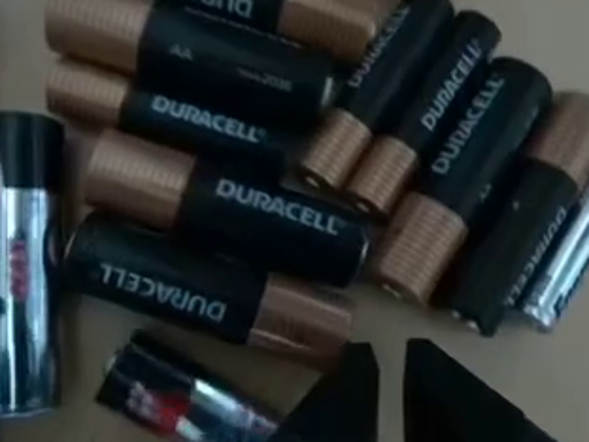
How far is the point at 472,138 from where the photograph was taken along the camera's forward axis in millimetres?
112

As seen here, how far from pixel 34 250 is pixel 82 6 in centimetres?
4.2

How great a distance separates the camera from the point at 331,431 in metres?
0.070

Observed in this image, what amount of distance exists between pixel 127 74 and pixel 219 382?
2.22 inches

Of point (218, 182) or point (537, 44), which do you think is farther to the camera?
point (537, 44)

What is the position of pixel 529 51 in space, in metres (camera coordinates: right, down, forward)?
(0.049, -0.035, 0.128)

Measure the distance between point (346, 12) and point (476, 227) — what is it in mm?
46

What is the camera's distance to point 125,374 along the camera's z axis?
10.3 cm

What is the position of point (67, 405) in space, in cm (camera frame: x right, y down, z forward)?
(-4.1, 3.3, 10.9)

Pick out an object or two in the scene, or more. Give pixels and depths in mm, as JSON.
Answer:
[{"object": "batteries", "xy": [218, 204], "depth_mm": 106}]

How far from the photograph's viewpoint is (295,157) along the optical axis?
0.115 metres

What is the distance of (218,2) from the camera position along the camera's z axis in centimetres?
11.2

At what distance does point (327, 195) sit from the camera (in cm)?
11.6

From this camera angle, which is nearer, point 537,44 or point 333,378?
point 333,378

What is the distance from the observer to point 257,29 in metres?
0.113

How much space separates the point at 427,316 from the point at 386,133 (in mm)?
36

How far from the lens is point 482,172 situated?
11.1 cm
